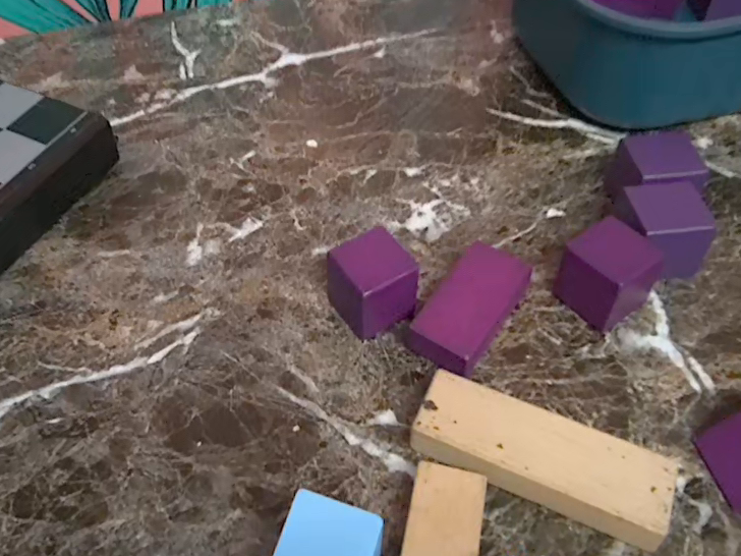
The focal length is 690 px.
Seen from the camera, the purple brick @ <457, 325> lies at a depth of 28.3 cm.
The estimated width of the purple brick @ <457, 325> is 3.0 cm.
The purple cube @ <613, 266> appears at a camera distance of 27.7 cm.
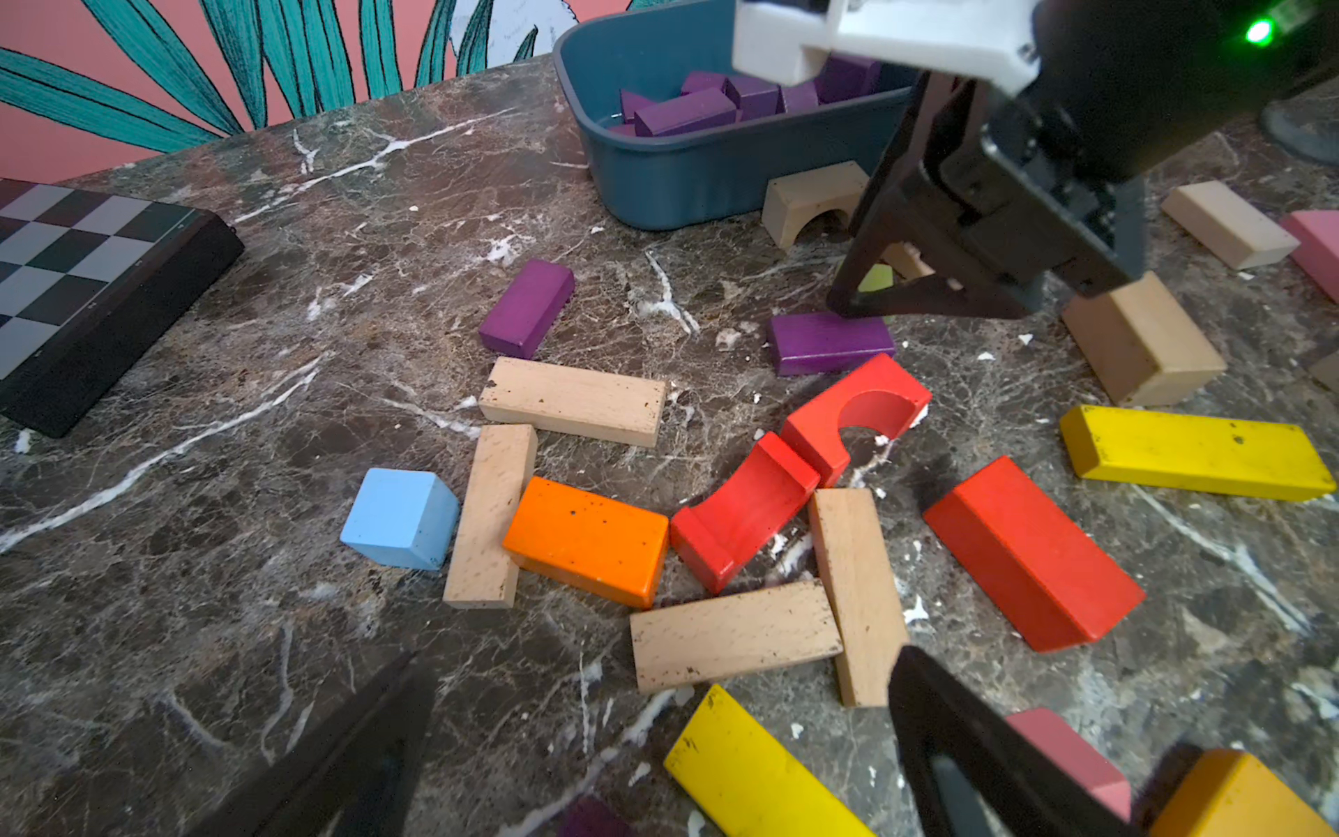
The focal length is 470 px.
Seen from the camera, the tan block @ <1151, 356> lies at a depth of 21.5 cm.
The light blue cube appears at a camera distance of 18.6 cm.
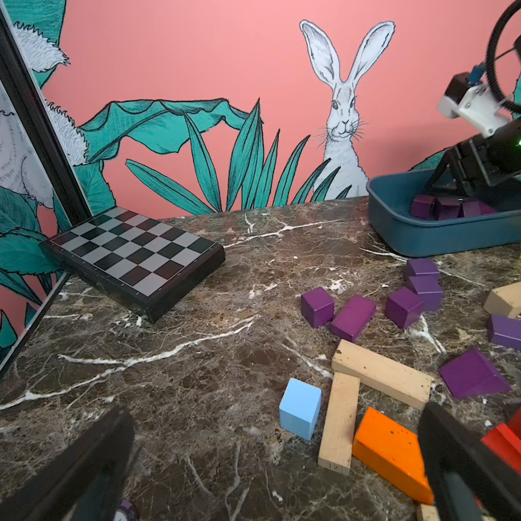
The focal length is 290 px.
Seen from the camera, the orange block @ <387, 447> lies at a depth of 21.6 cm.
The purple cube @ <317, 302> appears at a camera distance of 33.8 cm.
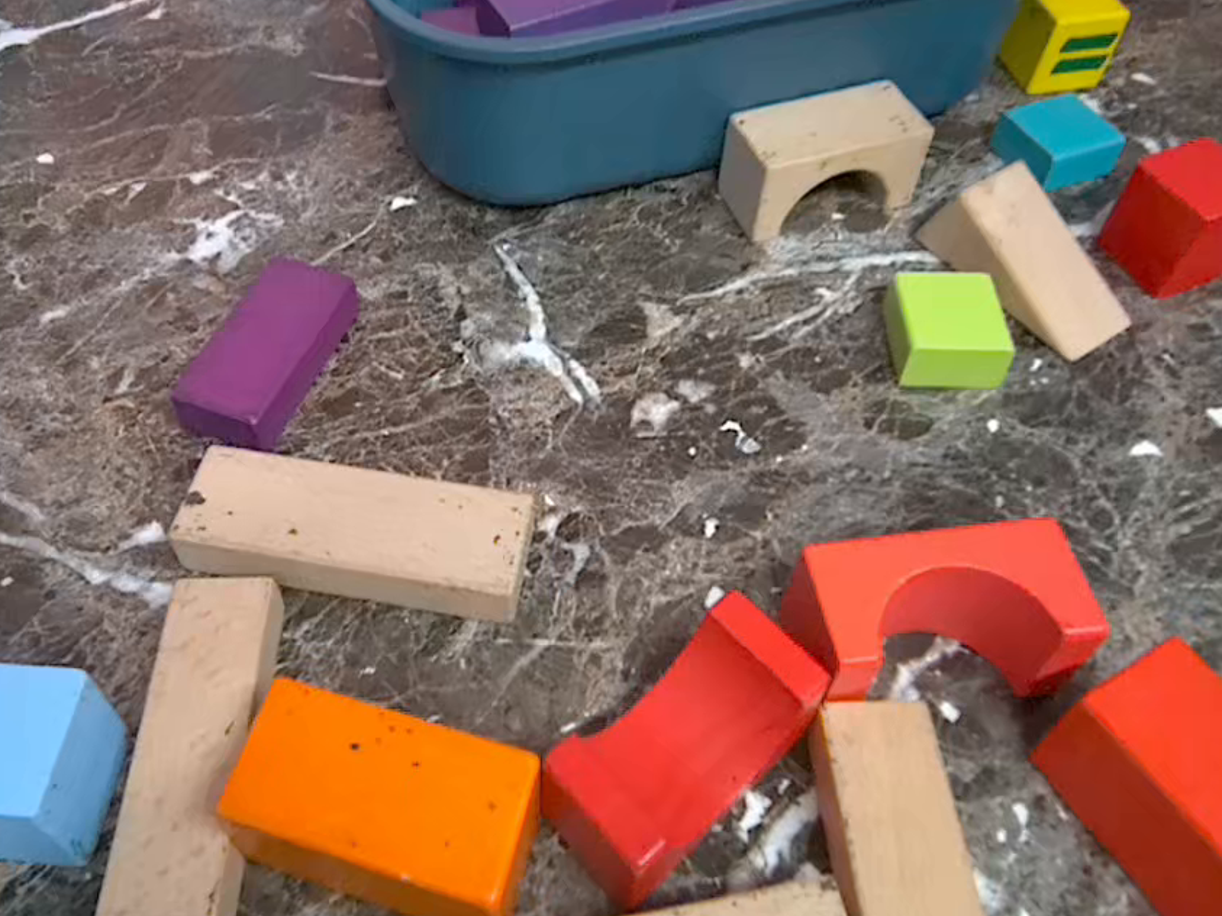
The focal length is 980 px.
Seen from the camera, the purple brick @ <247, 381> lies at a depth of 27.5 cm.
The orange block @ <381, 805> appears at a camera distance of 19.0 cm.
